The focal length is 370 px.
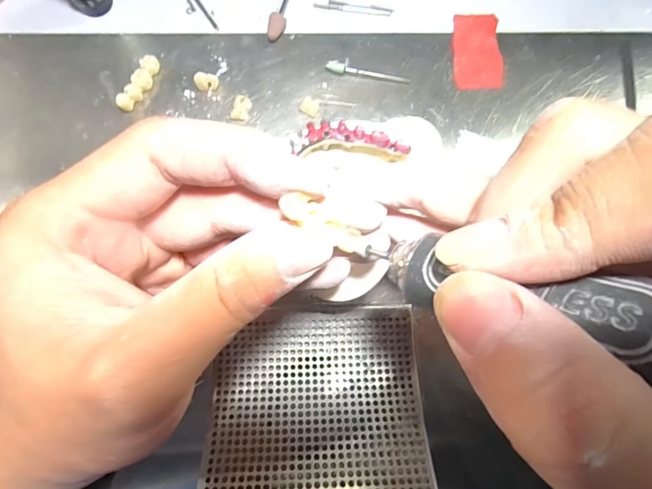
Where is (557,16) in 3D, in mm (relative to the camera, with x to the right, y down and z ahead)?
(132, -130, 212)

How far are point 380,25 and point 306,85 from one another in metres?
0.056

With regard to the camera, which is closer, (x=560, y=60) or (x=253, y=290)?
(x=253, y=290)

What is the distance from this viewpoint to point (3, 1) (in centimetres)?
20.4

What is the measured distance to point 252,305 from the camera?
0.340 feet

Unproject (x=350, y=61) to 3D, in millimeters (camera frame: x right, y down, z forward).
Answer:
(14, -101, 205)

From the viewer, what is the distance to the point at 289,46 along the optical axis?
20.8cm

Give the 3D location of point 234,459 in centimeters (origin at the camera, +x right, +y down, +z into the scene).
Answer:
(-4.0, 9.3, 16.1)

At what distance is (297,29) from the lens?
0.685 feet

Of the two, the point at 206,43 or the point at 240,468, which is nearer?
the point at 240,468

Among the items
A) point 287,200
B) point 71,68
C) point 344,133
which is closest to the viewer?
point 287,200

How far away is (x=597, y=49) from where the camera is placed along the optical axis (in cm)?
21.2

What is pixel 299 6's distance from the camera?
0.688 feet

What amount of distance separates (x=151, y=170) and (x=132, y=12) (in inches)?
6.58

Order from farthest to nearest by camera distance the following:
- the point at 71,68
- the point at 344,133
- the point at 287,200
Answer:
1. the point at 71,68
2. the point at 344,133
3. the point at 287,200

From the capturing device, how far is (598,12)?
21.3 cm

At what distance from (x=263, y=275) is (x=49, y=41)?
205 mm

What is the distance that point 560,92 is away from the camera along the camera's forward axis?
0.209 metres

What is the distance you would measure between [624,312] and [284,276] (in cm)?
7.7

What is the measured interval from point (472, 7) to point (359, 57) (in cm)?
7.1

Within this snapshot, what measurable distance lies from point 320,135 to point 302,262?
0.065m

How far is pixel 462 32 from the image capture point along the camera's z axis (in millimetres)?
209
